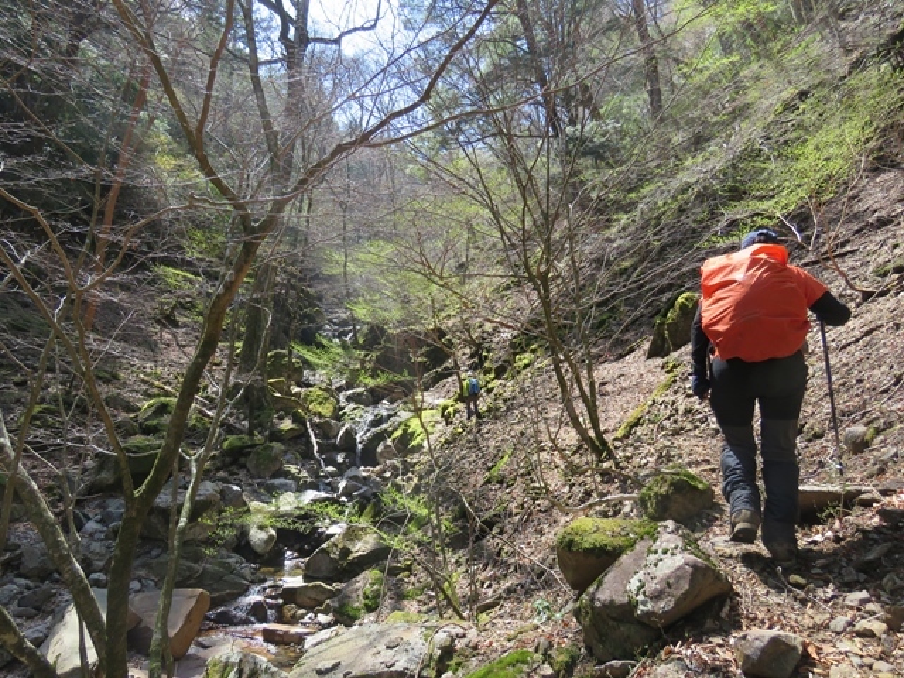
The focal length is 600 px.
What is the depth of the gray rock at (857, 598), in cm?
242.6
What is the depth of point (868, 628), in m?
2.254
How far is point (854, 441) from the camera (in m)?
3.797
